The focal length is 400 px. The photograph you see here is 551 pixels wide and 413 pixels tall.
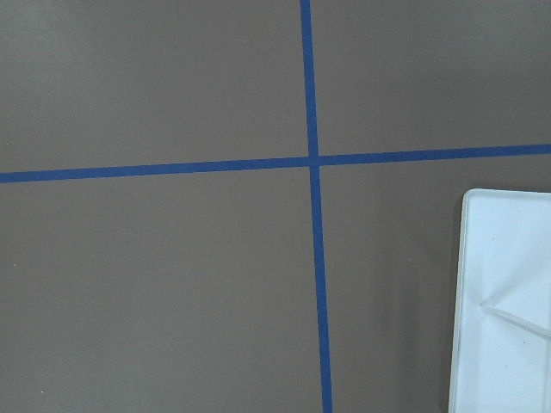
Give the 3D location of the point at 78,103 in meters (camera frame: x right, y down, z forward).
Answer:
(-0.200, -0.107, 0.406)

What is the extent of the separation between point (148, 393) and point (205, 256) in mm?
151

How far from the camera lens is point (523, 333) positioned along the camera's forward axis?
0.407 metres

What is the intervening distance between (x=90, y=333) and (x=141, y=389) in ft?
0.252

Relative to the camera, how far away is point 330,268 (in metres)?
0.408

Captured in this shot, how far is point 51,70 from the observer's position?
405 millimetres

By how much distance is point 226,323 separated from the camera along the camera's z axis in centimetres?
40.8

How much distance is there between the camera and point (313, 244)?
408 mm

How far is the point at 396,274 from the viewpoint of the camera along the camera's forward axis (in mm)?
409

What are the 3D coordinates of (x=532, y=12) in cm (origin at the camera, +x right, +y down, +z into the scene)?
(26.4, -20.2, 40.9)

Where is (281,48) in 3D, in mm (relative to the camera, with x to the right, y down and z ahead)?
(6, -163, 407)

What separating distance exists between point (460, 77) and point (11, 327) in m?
0.524

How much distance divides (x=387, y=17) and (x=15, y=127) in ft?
1.295

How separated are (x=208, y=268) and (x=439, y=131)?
274 mm

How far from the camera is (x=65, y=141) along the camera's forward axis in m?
0.406

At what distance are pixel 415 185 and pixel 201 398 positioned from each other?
1.010 ft

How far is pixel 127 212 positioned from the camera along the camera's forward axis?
1.334 ft

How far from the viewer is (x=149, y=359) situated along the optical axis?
1.336ft
